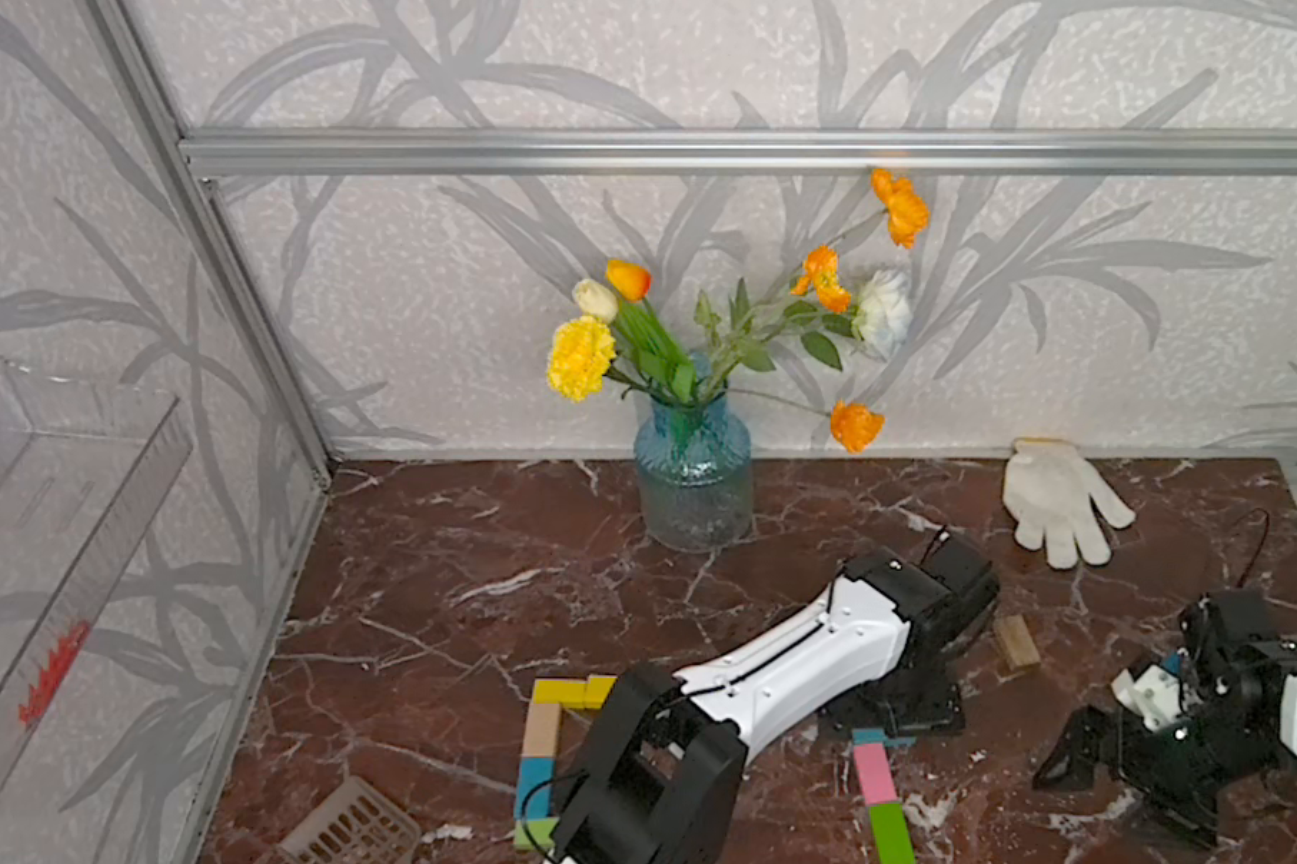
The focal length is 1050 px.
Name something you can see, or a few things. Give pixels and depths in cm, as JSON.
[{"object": "white work glove", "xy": [1056, 502], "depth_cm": 118.6}, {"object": "artificial flower bouquet", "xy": [625, 336], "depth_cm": 101.6}, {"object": "brown wooden block", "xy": [1018, 650], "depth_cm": 105.1}, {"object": "blue glass vase", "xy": [698, 448], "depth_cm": 110.8}]
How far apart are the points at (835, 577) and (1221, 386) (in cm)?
68.9
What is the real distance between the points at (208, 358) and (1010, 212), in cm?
81.2
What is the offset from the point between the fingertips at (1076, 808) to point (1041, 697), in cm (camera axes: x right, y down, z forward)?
0.6, -7.4, 14.1
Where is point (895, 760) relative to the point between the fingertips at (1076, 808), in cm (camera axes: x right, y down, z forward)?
-14.1, -2.1, 9.9
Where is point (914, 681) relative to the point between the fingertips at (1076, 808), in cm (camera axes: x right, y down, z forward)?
-13.9, -11.0, -1.6
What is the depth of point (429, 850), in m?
0.933
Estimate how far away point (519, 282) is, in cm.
109.4
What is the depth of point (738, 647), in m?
0.674
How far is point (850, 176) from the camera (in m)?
1.004
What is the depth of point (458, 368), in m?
1.184
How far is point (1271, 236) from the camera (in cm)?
106.4
